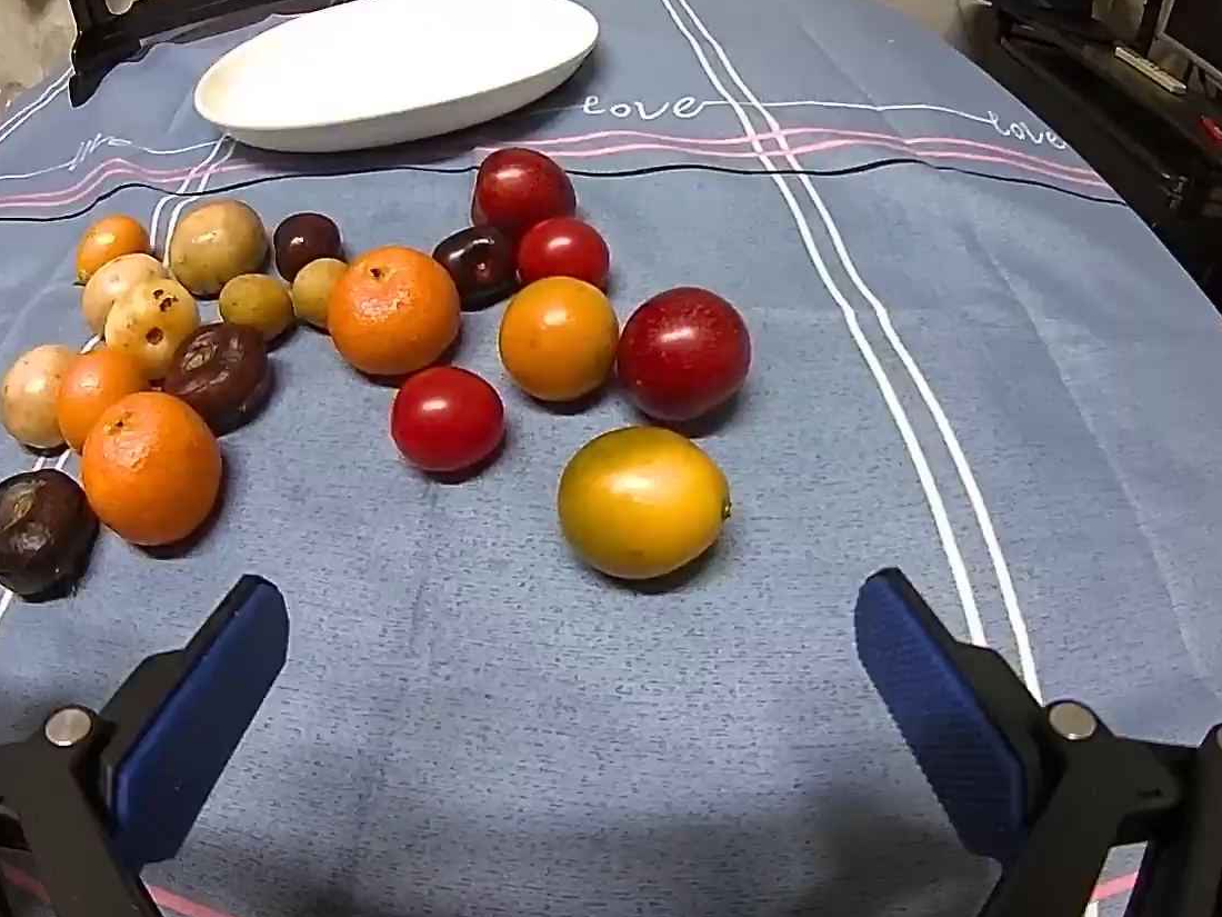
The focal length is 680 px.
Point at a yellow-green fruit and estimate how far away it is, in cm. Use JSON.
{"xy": [641, 498], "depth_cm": 15.5}
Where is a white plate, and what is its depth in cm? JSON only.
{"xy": [401, 66], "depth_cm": 41.4}
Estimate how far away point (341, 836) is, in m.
0.123
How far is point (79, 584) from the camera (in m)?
0.166
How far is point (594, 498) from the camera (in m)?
0.158
